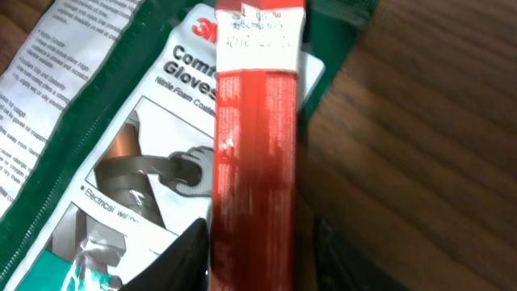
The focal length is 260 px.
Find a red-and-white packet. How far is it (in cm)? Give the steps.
Position in the image: (261, 23)
Opposite edges: (215, 144), (294, 146)
Size in pixels = √((294 - 215)² + (146 - 144)²) = 79 px
True size ≈ 2.7 cm
Distance from the camera = focal length · true size / size in pixels = 260 · 2.7 / 79 = 8.9 cm
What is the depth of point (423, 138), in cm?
9.6
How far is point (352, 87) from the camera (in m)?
0.10
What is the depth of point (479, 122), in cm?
9.4
